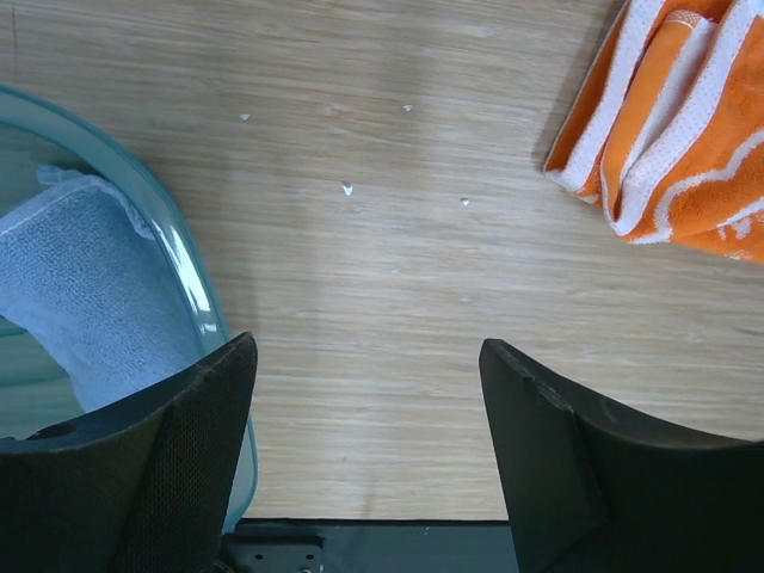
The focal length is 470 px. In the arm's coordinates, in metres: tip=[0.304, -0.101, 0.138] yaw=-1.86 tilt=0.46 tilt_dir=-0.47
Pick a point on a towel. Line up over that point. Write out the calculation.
Towel: at (659, 146)
Where the gripper would land: (354, 229)
Offset right in the picture ≈ 0.154 m
Offset up in the picture ≈ 0.048 m
Picture right, in the arm's axes = (cos(yaw), sin(yaw)) = (cos(-1.86), sin(-1.86)) = (-0.285, -0.958)
Picture up, in the arm's axes = (-sin(yaw), cos(yaw)) = (0.958, -0.285)
Move = offset right × picture right + offset up × picture up = 0.154 × (-0.285, -0.958) + 0.048 × (0.958, -0.285) = (0.002, -0.161) m
Goal = tip + move = (0.304, -0.101) + (0.002, -0.161) = (0.306, -0.262) m
Length of the move = √(0.002² + (-0.161)²) = 0.161 m
Lined up before the move (within 0.02 m)? 0.161 ≥ 0.02, so no
